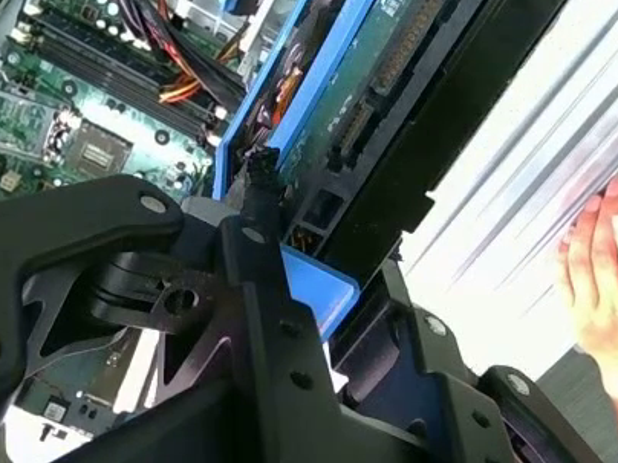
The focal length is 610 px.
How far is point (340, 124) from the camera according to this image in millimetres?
126

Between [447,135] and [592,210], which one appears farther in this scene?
[592,210]

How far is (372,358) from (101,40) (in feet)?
1.193

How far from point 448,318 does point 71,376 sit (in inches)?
12.79

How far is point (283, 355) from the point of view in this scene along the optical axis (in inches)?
3.32

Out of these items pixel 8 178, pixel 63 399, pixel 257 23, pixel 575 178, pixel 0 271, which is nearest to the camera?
pixel 0 271

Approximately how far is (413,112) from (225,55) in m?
0.287

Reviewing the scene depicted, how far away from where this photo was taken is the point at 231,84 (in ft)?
1.220

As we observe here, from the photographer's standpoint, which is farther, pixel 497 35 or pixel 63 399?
pixel 63 399

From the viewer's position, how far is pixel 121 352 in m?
0.479

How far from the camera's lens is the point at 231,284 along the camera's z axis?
9.8 cm

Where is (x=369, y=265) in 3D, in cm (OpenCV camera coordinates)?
(1.3, 0.7, 13.3)

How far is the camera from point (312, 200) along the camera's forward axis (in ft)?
0.421

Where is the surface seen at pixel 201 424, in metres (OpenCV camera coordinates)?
(-0.014, 0.024, 0.075)

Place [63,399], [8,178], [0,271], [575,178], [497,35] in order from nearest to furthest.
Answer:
[0,271] → [497,35] → [63,399] → [8,178] → [575,178]

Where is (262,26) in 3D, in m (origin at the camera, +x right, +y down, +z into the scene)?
(-0.023, -0.100, 0.303)

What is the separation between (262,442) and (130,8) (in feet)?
1.144

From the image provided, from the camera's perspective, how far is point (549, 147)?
1.588 feet

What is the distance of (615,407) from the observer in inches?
22.23

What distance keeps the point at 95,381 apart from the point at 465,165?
1.081ft

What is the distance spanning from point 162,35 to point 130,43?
0.064 metres

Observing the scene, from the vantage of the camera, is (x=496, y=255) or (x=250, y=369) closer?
(x=250, y=369)

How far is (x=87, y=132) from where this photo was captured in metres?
0.451
